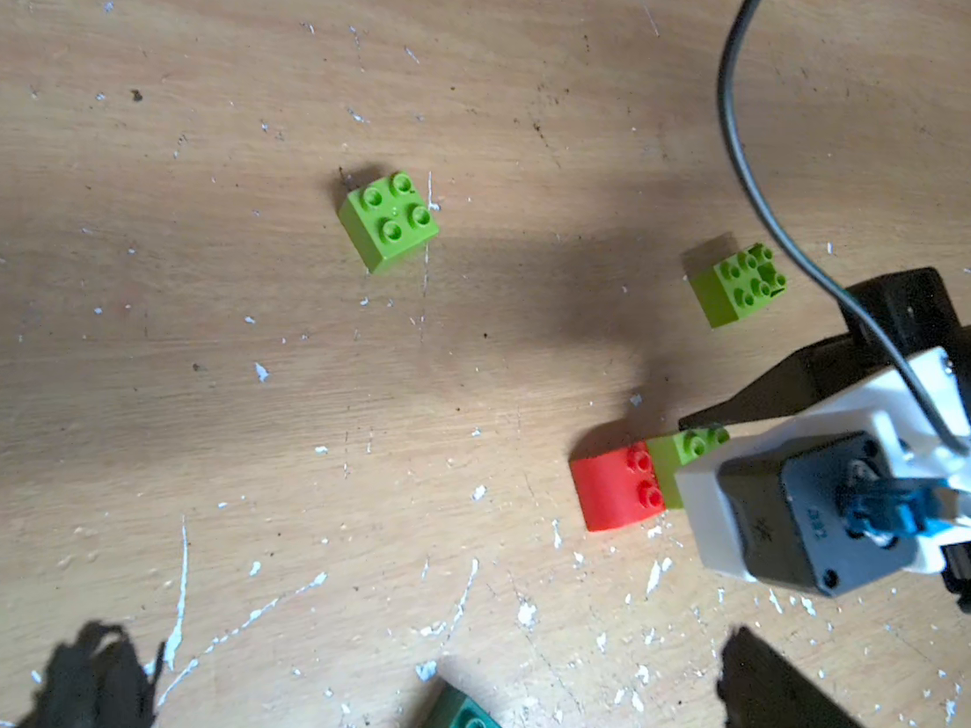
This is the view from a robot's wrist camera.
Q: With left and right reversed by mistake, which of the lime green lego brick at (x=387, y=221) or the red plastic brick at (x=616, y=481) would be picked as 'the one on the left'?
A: the red plastic brick
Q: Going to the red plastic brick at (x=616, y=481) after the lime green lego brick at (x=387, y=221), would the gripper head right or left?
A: right
